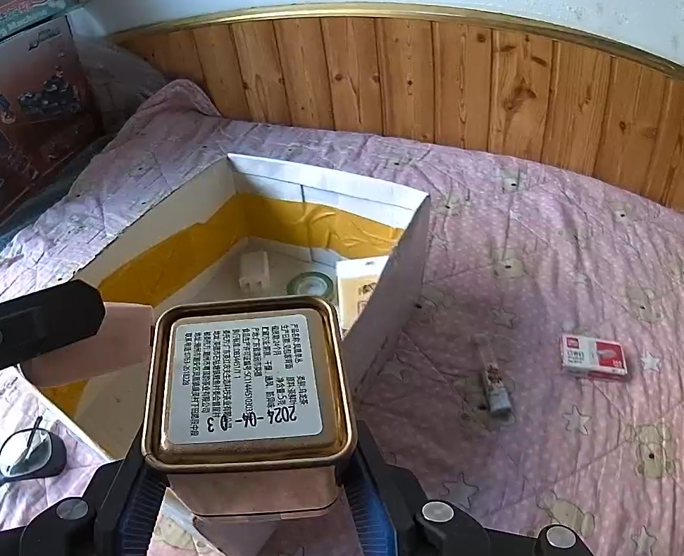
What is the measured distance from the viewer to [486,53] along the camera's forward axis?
22.09 inches

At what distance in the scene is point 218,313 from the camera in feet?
0.355

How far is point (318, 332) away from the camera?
0.346ft

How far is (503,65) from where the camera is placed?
56.1 centimetres

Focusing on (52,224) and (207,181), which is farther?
(52,224)

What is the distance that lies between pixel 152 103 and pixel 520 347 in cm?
77.3

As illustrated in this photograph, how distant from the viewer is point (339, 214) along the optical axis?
1.383 feet

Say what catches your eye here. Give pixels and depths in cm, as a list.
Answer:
- gold-rimmed square tin (249,377): 9.5 cm
- red-and-white box (597,356): 35.2 cm

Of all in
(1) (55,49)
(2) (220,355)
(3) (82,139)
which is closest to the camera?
(2) (220,355)

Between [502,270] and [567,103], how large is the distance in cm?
31.7

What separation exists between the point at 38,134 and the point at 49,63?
0.161 metres

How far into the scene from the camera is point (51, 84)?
69.0cm

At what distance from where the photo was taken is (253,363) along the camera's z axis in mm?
98

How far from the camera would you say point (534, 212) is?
54.3cm

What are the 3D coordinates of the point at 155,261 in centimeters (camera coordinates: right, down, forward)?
(-17.6, -1.7, 38.5)

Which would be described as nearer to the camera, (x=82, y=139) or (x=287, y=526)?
(x=287, y=526)

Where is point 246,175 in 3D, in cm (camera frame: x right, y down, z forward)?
(-9.9, -11.0, 44.4)

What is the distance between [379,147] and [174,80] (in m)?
0.466
